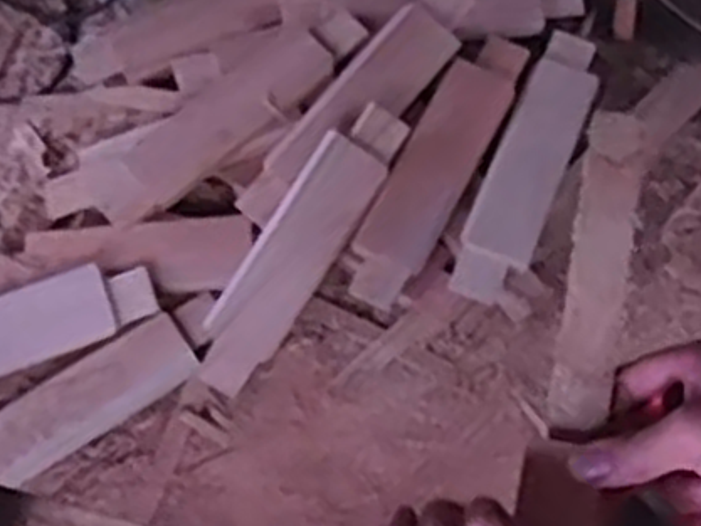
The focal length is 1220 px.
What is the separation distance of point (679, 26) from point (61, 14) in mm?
743

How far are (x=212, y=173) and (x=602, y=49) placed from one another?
474mm

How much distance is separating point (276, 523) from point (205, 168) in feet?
1.284

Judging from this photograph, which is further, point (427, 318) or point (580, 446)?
point (427, 318)

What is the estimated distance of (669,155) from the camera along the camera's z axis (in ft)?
4.575

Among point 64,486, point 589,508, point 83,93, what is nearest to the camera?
point 589,508

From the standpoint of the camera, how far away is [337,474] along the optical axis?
130.0 centimetres

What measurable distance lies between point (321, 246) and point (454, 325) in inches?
6.62

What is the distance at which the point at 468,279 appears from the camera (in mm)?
1322

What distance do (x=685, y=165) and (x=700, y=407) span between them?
0.930 metres

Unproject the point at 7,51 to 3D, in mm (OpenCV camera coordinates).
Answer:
(-406, -252, 1500)

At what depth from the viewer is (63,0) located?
1.521 meters

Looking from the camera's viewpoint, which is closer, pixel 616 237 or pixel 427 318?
pixel 616 237

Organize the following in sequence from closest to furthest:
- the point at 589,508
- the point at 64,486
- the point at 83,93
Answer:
the point at 589,508 < the point at 64,486 < the point at 83,93

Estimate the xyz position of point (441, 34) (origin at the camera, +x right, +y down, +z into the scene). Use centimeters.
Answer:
(10.3, -25.8, 138.0)

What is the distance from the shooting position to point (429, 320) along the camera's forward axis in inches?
52.54

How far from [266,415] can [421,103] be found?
38.4cm

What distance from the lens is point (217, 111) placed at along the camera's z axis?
1396 millimetres

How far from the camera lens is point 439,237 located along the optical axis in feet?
4.383

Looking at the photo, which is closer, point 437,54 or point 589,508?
point 589,508

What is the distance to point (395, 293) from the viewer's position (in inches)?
52.52

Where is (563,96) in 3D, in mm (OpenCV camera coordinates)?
(245, -192, 1394)

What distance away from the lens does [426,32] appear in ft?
4.512
